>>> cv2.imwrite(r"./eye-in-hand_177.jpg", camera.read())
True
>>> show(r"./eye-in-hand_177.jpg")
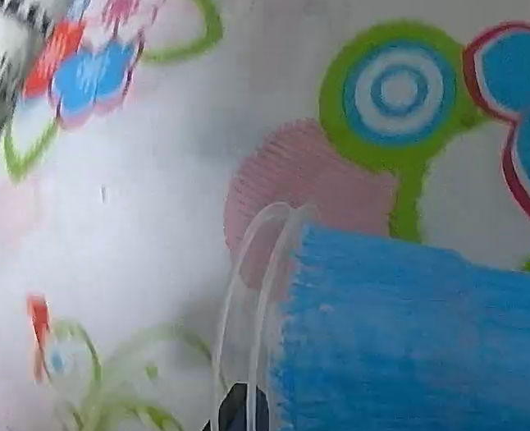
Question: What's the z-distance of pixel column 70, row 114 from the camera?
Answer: 198 millimetres

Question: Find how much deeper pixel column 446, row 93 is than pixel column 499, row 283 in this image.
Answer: 73 millimetres

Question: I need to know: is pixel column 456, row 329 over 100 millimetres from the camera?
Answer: No

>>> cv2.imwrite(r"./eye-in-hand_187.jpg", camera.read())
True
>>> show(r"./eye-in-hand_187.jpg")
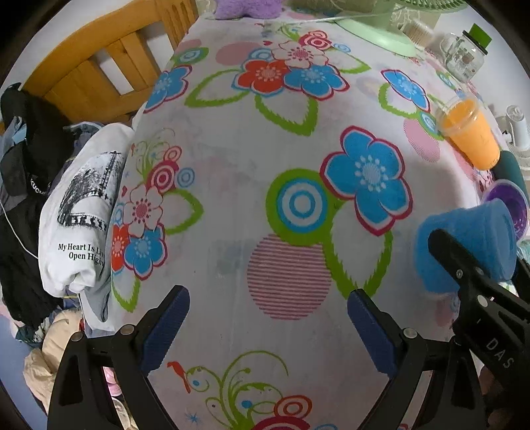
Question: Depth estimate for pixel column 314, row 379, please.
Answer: 119 millimetres

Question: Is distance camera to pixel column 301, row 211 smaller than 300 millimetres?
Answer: Yes

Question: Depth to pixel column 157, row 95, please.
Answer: 168 millimetres

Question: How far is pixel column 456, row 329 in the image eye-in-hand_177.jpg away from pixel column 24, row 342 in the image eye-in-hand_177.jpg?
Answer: 173 millimetres

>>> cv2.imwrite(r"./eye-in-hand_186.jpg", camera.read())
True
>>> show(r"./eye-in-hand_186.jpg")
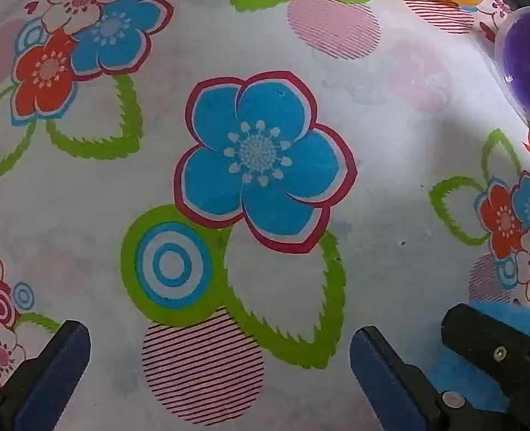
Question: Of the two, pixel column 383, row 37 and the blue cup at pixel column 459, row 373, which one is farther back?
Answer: Pixel column 383, row 37

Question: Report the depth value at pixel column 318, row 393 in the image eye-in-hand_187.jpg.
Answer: 116 millimetres

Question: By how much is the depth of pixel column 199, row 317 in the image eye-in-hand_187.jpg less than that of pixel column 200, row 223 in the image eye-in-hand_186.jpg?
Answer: 26 millimetres

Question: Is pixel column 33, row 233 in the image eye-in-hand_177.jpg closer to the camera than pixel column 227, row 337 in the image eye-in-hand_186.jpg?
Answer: No

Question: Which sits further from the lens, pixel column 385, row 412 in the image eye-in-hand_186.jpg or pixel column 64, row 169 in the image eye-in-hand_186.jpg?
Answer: Pixel column 64, row 169 in the image eye-in-hand_186.jpg

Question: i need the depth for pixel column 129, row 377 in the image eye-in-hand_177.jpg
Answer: 171 millimetres

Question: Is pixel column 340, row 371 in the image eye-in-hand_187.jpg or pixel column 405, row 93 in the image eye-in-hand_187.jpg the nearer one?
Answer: Pixel column 340, row 371 in the image eye-in-hand_187.jpg

